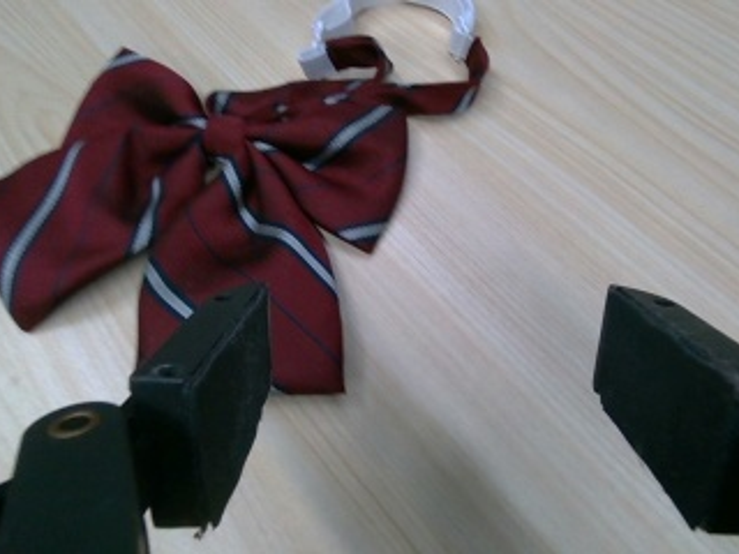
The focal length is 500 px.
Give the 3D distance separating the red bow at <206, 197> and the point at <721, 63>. distance from the red bow at <206, 197> to the point at <721, 63> is roughly 22.3 cm
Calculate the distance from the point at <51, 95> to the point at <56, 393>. The segment joining the point at <51, 95> and the point at <56, 393> has a length of 12.5 cm.
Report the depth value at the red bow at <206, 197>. In camera coordinates, the red bow at <206, 197> has a depth of 17.2 cm.
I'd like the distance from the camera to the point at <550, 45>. Relative to the camera, the point at <550, 45> sits at a depth of 21.8 cm.
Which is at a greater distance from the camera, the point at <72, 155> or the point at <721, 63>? Between the point at <72, 155> and the point at <721, 63>, the greater distance from the camera belongs to the point at <721, 63>.
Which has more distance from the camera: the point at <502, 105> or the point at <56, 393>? As for the point at <56, 393> and the point at <502, 105>, the farther away is the point at <502, 105>.
